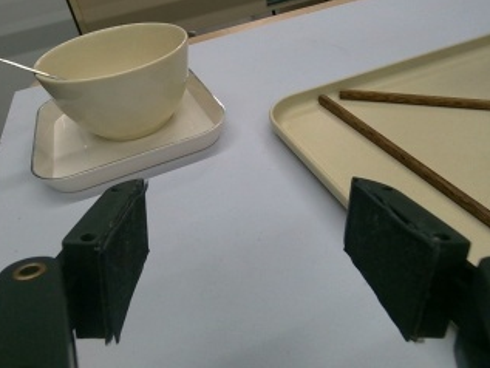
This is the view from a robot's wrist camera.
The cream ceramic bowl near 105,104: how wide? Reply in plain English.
Around 3.9 in across.
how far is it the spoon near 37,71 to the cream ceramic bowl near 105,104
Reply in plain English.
2.5 in or so.
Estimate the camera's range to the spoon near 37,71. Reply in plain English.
Roughly 9.7 in.
